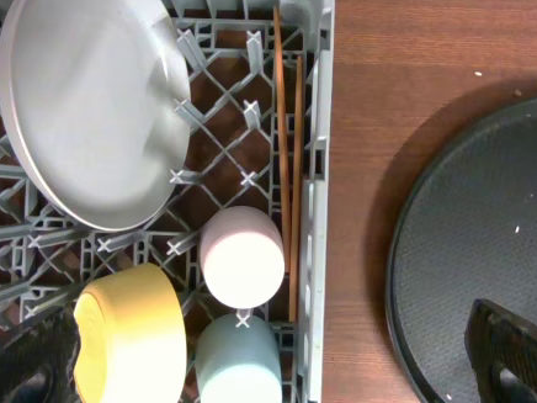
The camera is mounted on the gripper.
(1) How far is the chopsticks seen at <285, 144> from my fingertips?
Solution: 282 mm
